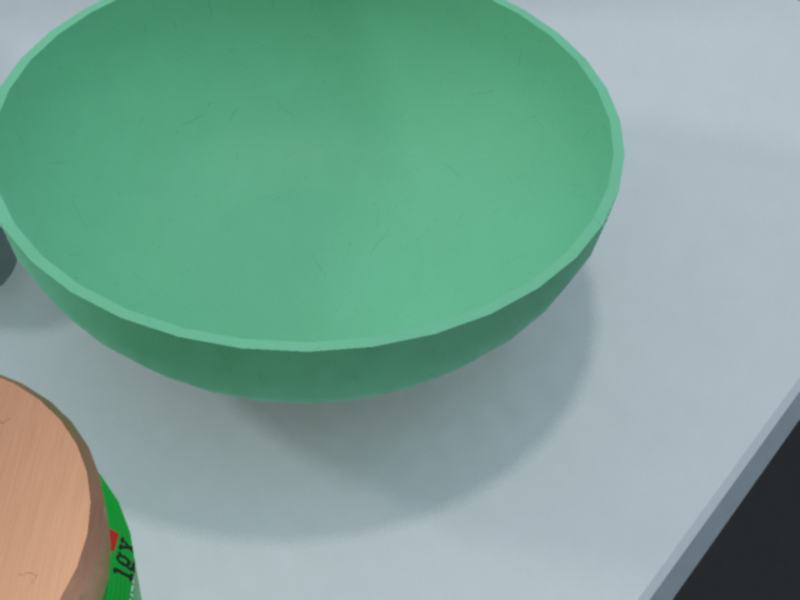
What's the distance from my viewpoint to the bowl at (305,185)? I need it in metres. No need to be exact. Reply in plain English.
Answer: The camera is 0.44 m from the bowl at (305,185).
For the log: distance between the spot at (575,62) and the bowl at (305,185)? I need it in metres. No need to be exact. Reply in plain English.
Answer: Around 0.10 m.
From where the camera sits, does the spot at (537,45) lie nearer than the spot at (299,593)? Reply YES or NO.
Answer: NO
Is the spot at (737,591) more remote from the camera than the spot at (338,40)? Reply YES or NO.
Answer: YES
